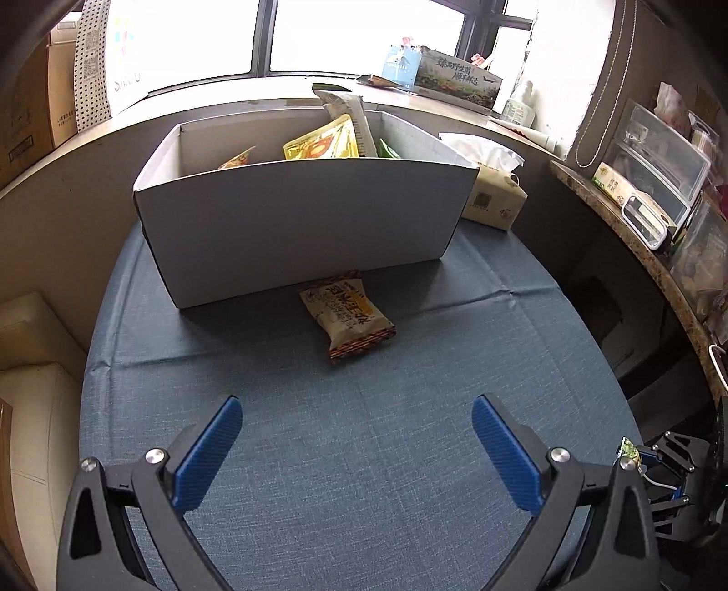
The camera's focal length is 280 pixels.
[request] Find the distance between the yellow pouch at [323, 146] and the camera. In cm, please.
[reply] 26.1
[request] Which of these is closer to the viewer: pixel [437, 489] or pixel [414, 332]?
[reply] pixel [437, 489]
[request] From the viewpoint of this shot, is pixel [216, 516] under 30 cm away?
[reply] Yes.
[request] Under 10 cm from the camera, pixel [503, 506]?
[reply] No.
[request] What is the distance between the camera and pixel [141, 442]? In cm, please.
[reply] 14.1
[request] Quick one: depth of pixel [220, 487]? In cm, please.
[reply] 14.0
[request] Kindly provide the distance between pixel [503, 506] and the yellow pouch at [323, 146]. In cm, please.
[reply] 37.5
